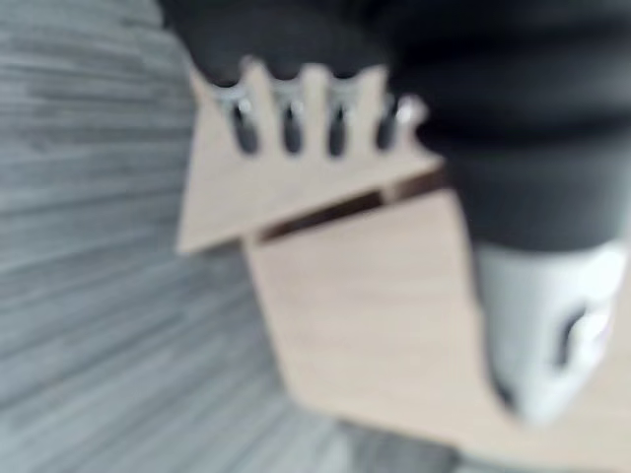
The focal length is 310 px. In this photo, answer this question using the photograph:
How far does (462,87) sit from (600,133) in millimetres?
33

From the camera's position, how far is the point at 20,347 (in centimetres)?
49.4

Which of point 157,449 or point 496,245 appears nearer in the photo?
point 496,245

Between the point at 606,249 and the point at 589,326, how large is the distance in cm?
3.9

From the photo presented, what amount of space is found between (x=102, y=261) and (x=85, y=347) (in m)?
0.157

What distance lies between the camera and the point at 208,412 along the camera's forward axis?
27.99 inches

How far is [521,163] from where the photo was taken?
0.078 m

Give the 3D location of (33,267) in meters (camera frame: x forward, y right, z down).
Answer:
(0.488, -0.458, 0.021)

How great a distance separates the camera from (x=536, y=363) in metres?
0.131

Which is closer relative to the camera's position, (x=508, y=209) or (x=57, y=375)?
(x=508, y=209)

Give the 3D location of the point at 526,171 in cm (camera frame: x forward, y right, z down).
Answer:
(7.9, 5.2, -2.1)

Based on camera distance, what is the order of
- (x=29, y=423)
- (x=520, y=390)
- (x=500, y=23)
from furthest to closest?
(x=29, y=423), (x=520, y=390), (x=500, y=23)

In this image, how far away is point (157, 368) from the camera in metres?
0.632

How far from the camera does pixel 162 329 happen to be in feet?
2.103

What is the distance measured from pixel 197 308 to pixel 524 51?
0.726 m

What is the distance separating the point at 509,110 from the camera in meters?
0.073

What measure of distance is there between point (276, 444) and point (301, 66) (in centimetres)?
95.0

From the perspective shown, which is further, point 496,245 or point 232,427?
point 232,427

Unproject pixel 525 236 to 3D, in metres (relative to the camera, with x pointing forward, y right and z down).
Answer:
(0.096, 0.063, -0.006)

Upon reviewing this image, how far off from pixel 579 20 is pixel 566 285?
78 mm

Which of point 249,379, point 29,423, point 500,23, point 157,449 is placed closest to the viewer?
point 500,23

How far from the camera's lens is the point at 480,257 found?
0.114m

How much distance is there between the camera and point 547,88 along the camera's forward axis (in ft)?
0.217
